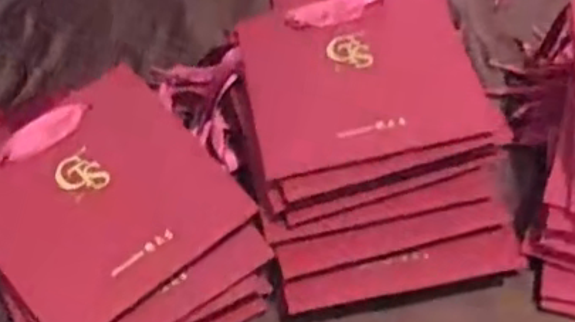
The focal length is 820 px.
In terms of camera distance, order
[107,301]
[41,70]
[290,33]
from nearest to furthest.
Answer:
[107,301], [290,33], [41,70]

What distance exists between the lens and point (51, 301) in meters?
0.453

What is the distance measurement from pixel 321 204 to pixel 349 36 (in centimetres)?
12.5

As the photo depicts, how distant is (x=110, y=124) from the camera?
1.690 feet

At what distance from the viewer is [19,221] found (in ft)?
1.557

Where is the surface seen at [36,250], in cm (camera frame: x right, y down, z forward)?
(-14.6, 5.2, 46.8)

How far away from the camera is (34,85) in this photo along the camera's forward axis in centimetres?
64.3

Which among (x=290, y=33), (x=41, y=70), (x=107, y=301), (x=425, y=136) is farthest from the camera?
(x=41, y=70)

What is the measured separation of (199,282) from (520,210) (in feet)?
0.723

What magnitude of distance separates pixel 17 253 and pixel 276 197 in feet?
0.507

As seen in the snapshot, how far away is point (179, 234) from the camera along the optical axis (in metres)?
0.483

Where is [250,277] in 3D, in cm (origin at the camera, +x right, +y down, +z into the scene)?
(-2.3, 7.1, 49.8)

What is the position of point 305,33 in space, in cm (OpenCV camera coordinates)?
(1.2, -8.6, 55.4)

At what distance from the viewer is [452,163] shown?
50.4cm

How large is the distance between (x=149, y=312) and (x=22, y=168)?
120 millimetres

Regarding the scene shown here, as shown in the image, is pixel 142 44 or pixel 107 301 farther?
pixel 142 44

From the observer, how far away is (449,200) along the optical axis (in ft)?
1.661

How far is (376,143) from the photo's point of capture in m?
0.501

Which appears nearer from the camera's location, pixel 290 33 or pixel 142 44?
pixel 290 33

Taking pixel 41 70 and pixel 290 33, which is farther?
pixel 41 70

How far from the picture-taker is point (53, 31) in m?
0.688

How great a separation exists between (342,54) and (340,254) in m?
0.134

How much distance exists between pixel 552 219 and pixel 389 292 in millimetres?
105
